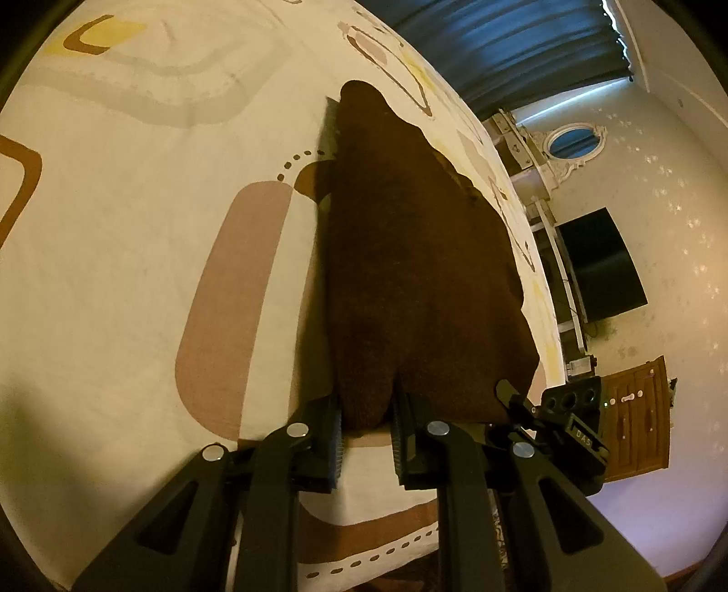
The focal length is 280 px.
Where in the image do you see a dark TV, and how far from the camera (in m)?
[600,264], 1.399 m

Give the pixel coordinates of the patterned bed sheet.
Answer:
(136, 205)

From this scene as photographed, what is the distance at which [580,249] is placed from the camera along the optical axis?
155.4 centimetres

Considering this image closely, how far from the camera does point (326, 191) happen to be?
151 mm

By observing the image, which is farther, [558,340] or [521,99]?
[521,99]

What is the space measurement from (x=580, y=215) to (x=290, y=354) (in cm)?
256.5

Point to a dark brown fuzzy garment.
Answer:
(409, 273)

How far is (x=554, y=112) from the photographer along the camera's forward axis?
2.081 metres

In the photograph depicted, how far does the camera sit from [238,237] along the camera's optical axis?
4.09 inches

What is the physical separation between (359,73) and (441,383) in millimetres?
368

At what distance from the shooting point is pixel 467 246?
181 millimetres

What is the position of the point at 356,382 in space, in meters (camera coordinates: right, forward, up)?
(-0.004, 0.104, -0.030)

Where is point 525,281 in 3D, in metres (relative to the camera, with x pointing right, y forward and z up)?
(0.328, 0.508, 0.048)

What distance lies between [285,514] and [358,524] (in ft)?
0.251

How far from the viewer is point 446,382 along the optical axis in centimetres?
12.6

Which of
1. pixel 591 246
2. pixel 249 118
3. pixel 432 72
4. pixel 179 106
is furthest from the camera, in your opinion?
pixel 591 246

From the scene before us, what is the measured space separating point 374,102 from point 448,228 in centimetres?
12.5

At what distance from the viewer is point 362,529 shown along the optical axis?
0.328 ft

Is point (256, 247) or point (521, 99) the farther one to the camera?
point (521, 99)

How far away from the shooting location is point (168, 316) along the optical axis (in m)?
0.076

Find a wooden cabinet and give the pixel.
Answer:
[637,418]
